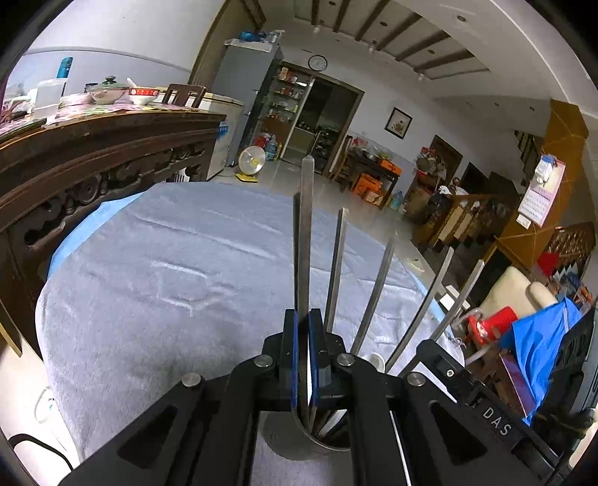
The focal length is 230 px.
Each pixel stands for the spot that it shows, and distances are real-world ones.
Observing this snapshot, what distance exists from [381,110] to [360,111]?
0.469 m

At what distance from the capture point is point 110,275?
0.260 m

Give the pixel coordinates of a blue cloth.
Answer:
(541, 336)

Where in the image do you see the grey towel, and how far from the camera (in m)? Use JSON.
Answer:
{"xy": [168, 261], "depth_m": 0.338}

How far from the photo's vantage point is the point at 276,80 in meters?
3.277

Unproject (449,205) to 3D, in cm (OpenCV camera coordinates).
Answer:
(217.9, -75.9, 273.5)

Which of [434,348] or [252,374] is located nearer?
[252,374]

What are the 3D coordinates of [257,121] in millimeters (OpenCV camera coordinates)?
(-612, -2038, 2954)

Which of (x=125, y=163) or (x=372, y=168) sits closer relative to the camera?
(x=125, y=163)

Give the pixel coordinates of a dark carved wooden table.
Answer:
(93, 160)

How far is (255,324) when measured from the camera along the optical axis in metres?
0.315

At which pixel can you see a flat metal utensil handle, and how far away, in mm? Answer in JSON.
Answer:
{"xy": [307, 224], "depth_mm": 101}

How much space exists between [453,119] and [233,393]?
5888 millimetres

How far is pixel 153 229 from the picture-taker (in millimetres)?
380

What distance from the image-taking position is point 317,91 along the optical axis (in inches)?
149.34

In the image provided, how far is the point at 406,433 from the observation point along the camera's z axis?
5.0 centimetres

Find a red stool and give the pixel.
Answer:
(501, 321)

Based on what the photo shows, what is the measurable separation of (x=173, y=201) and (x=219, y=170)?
90.24 inches

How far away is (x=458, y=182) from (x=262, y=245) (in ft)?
11.708

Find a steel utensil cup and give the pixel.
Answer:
(283, 442)

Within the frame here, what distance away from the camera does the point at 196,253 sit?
1.255ft

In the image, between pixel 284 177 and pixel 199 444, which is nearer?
pixel 199 444

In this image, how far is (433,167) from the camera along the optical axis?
4.273 m
